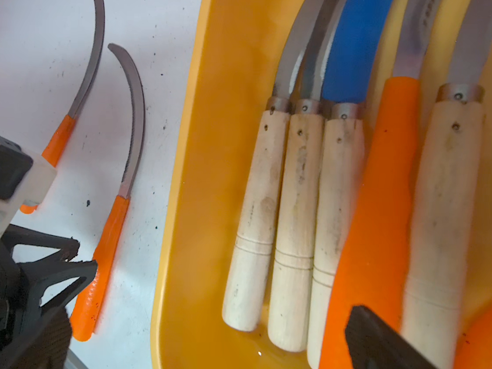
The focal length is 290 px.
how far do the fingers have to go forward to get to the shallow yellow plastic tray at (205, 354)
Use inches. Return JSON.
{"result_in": 1.9}
